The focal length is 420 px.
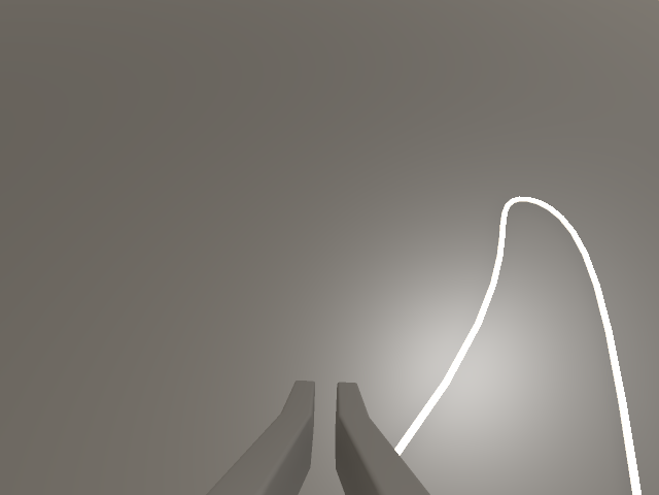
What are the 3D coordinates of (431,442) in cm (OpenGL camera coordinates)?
(4.8, -9.1, -19.3)

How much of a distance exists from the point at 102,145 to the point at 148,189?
2.11 inches

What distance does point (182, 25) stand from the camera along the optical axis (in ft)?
1.25

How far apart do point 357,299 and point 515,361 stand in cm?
8.9

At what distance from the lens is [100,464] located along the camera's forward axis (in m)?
0.17

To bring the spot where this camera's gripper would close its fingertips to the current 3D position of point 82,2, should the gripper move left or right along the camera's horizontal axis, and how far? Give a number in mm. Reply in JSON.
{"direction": "left", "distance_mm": 228}

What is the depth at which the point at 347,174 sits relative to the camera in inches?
11.41

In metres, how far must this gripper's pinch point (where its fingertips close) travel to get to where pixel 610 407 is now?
0.18

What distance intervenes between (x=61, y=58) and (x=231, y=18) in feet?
0.50

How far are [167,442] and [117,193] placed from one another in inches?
6.10

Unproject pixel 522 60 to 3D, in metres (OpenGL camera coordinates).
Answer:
(0.189, 0.183, -0.406)

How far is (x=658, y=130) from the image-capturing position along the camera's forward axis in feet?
1.18

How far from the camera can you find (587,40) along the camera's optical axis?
444 mm

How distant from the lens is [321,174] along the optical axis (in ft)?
0.94

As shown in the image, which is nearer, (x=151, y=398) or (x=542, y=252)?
(x=151, y=398)

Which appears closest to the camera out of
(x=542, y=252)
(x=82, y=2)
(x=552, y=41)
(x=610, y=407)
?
(x=610, y=407)

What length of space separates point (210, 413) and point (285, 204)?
0.13 metres

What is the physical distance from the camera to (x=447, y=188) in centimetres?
29.2

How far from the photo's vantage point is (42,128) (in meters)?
0.29

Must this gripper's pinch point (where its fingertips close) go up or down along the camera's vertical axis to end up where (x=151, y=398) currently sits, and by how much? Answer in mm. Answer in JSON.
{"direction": "down", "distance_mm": 25}

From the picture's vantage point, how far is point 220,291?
22.7 centimetres

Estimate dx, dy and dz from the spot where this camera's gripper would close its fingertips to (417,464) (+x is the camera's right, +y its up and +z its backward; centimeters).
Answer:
(4.1, -5.3, -7.1)

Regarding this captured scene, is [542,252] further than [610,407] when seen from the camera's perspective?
Yes

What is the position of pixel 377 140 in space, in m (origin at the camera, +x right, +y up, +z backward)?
(0.036, 0.081, -0.314)

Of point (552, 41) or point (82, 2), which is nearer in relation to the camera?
point (82, 2)

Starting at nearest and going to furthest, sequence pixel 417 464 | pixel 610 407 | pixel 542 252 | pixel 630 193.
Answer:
pixel 417 464
pixel 610 407
pixel 542 252
pixel 630 193

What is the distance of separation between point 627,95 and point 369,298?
1.129 ft
